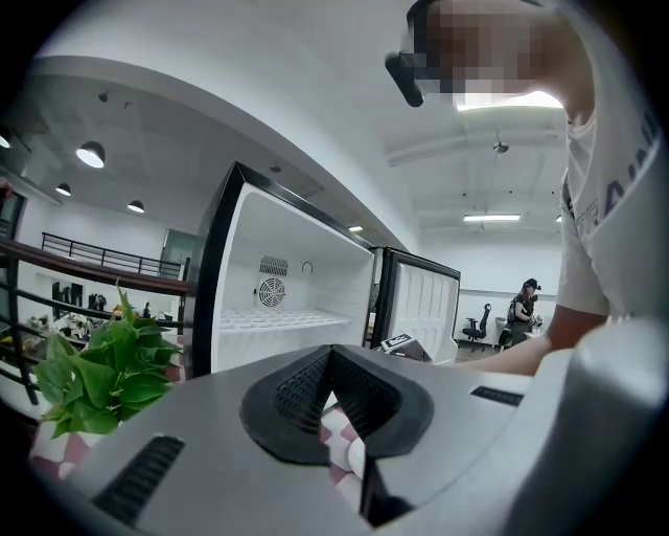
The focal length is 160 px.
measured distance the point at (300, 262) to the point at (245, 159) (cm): 283.9
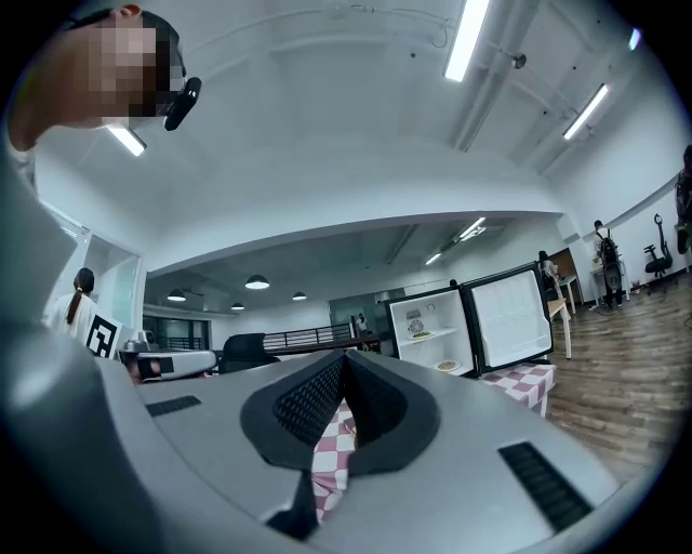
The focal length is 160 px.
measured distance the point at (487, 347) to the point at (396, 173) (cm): 203.5
